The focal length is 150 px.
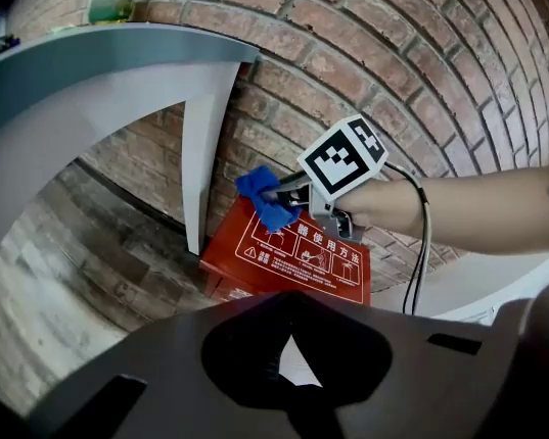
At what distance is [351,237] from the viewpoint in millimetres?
216

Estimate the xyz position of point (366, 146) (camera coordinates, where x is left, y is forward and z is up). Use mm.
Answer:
(-91, 130, 74)

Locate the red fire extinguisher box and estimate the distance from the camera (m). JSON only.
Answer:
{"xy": [304, 260], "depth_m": 0.280}

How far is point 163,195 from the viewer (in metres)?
0.537

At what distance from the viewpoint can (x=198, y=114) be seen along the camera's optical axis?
0.207m

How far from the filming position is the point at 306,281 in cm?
26.2

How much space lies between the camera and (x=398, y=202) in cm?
13.8

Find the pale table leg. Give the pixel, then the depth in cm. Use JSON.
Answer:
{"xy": [208, 152], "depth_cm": 27.9}

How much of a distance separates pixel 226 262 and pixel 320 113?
29.0 cm

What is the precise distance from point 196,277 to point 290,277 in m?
0.585

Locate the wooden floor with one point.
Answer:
[57, 264]

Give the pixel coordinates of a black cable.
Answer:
[419,264]

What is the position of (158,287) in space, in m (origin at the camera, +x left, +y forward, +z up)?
(0.511, 0.575, -0.295)

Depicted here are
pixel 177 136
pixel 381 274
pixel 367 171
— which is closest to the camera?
pixel 367 171

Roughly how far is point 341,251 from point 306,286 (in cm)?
13.1

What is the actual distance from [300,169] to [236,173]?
0.520ft

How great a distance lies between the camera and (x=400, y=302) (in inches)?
22.64

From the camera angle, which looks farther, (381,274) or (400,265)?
(381,274)

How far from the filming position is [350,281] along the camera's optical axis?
29.8 cm

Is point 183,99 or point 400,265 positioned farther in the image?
point 400,265

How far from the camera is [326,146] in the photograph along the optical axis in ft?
0.468
